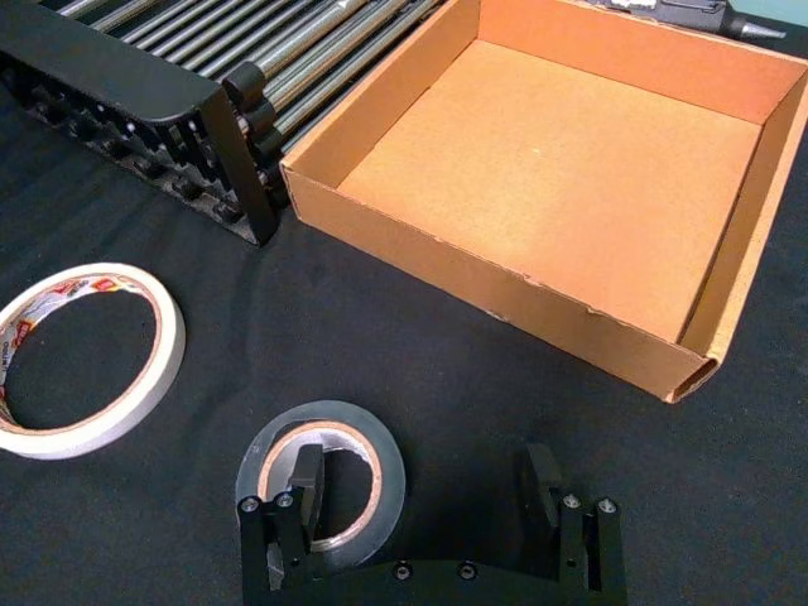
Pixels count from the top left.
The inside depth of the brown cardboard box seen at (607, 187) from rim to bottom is 3.7 centimetres.
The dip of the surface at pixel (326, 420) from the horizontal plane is 13 degrees.
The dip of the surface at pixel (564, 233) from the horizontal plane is 1 degree.
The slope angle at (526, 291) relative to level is 89 degrees.
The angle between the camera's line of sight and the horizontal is 57 degrees.
